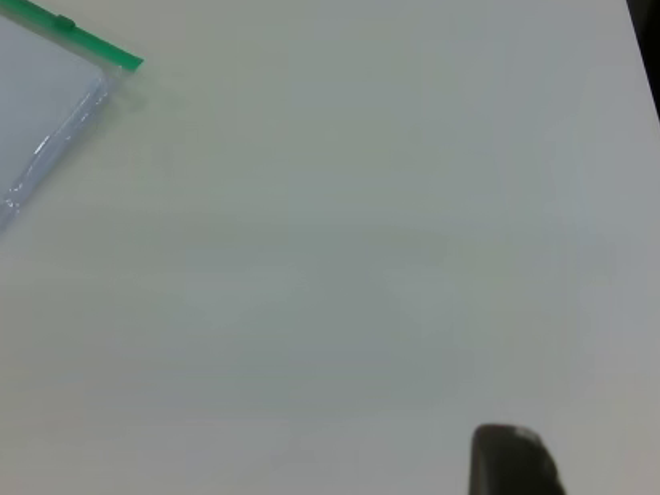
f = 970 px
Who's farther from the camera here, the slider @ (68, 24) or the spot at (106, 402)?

The slider @ (68, 24)

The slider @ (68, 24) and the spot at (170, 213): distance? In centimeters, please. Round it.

~15 centimeters

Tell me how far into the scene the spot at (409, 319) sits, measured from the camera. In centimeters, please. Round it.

~54 centimeters

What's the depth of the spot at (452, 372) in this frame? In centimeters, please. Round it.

~52 centimeters

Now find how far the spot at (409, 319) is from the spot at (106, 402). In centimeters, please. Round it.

~17 centimeters

